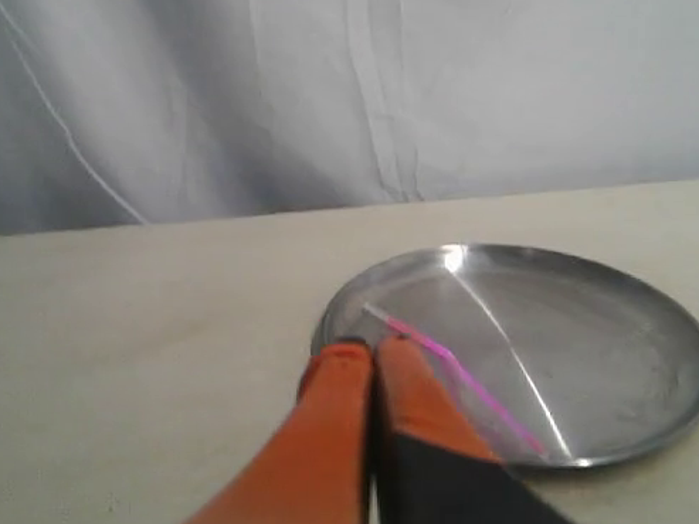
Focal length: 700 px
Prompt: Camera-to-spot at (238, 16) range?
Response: 25.0 in.

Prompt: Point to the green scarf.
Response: No green scarf in view.

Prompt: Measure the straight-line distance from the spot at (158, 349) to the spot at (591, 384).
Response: 11.2 in.

